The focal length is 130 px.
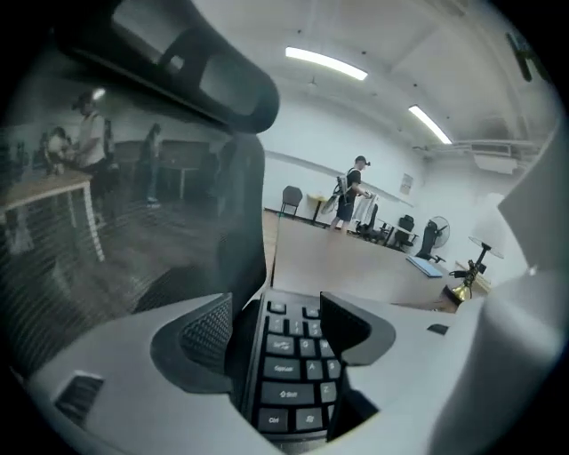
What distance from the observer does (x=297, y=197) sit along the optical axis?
3.091m

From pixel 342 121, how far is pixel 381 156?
1.477 meters

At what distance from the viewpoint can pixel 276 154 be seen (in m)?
3.181

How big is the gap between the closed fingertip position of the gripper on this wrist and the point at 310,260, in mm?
195

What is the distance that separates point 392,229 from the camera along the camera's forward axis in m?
2.993

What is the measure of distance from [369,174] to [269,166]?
2770mm

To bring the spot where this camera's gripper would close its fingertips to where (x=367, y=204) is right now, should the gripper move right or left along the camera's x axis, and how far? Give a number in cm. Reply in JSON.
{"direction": "right", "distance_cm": 164.1}

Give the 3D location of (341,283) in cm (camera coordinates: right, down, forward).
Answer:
(11.7, 11.4, 24.5)

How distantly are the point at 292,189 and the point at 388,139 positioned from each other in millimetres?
3193

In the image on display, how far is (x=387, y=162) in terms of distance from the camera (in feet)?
10.059

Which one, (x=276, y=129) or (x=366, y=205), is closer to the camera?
(x=366, y=205)

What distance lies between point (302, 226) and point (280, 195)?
3225 millimetres

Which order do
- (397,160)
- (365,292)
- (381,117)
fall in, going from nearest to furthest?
(365,292) → (381,117) → (397,160)

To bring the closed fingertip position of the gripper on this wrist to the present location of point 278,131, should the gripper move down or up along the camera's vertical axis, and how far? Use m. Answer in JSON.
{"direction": "up", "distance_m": 2.470}

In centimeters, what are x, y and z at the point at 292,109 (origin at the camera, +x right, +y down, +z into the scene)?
(21.2, -293.7, 270.0)

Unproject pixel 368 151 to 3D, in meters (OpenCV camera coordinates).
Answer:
(2.309, -2.070, 3.001)

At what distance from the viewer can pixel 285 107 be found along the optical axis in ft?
8.770

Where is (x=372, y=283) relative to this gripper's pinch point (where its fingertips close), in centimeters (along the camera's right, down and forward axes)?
(20.3, 7.8, 15.9)

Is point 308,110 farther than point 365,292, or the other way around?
point 308,110

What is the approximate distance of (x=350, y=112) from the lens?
2623 millimetres

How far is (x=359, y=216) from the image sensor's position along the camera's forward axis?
8.238ft

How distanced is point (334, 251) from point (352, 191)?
2.139m

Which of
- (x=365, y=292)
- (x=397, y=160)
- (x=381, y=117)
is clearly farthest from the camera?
(x=397, y=160)

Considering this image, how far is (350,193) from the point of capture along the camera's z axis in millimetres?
2141

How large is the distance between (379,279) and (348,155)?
12.327 feet

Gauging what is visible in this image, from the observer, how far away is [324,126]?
283.7cm
